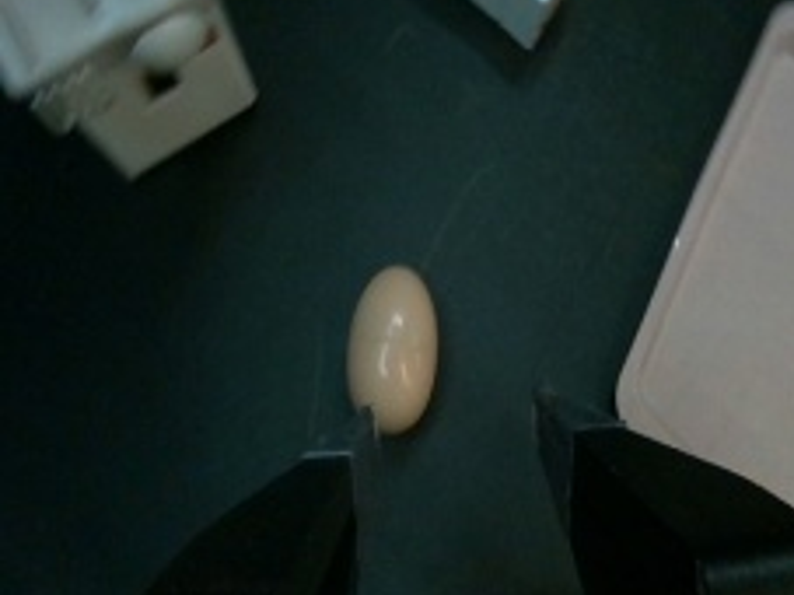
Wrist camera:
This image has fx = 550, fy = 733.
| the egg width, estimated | 4cm. |
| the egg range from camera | 24cm. |
